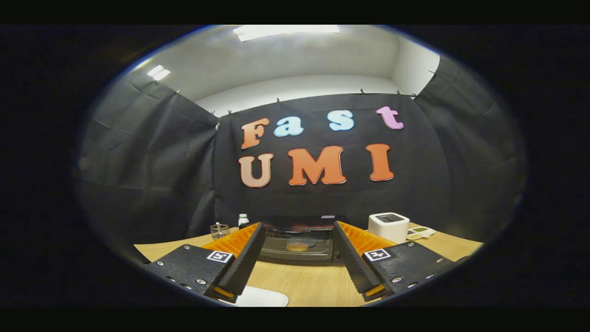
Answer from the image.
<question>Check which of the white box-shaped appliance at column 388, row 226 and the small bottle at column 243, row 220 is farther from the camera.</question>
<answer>The small bottle is deeper.</answer>
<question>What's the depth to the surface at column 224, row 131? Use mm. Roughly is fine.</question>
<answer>Looks like 1194mm.</answer>
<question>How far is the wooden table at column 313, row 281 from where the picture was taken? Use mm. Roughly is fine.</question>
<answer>Looks like 311mm.</answer>
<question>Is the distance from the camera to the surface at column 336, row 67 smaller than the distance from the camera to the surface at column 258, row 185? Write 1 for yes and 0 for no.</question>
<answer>0</answer>
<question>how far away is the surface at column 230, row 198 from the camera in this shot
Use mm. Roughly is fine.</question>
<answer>1072mm from the camera.</answer>
